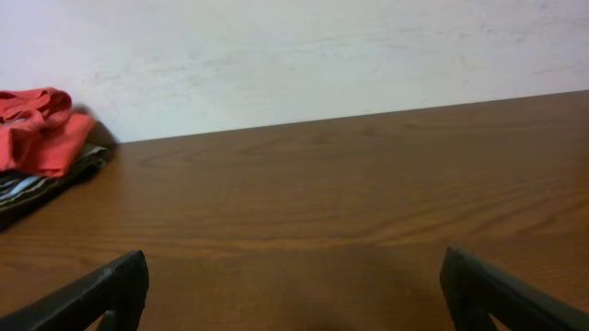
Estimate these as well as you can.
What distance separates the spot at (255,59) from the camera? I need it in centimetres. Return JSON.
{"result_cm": 53.9}

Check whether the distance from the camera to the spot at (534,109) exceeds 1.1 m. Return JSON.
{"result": false}

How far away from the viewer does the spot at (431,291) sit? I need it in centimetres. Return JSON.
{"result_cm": 26.1}

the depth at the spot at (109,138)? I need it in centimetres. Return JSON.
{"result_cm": 63.9}

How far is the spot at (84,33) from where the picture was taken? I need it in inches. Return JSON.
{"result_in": 20.8}

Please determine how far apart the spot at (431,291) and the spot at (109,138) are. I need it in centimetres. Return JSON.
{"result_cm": 66.0}

